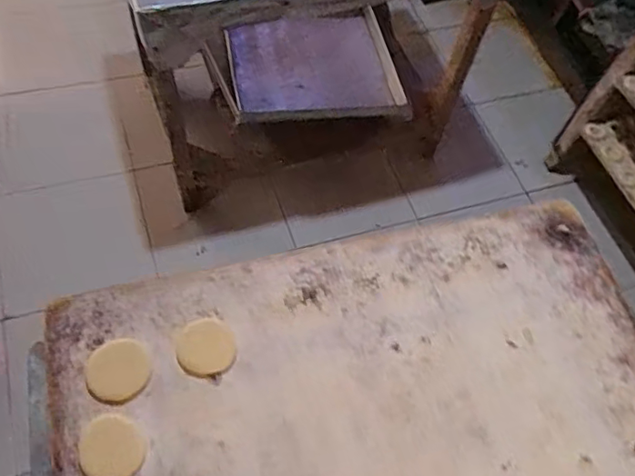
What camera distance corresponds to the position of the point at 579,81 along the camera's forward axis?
83.96 inches

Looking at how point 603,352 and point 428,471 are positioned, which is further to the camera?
point 603,352

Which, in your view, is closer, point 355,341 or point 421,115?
point 355,341

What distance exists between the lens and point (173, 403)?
527mm

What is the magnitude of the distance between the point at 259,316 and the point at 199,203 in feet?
4.036

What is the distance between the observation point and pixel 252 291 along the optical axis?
0.592 meters

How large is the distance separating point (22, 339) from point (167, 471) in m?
1.195

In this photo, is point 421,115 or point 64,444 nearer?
point 64,444

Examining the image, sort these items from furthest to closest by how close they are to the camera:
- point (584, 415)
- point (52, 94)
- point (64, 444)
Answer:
point (52, 94) > point (584, 415) > point (64, 444)

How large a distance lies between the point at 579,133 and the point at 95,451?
66.90 inches

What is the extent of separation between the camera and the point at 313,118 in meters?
1.715

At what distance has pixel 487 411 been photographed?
547 millimetres

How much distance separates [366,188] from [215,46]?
73.0 cm

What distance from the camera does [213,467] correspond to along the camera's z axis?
0.504 metres

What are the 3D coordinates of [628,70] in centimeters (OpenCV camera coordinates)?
(84.5, -45.6, 153.9)

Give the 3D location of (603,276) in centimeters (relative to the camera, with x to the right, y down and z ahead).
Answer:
(32.3, 4.4, 63.8)

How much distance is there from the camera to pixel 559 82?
217.1 cm

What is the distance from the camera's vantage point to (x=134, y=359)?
54.2 cm

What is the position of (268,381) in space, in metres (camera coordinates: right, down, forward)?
(-0.047, 0.138, 0.544)

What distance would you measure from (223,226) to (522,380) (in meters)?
1.321

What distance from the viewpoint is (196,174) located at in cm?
172.0

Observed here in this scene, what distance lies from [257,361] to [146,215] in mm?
1347

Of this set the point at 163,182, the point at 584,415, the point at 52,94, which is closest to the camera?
the point at 584,415
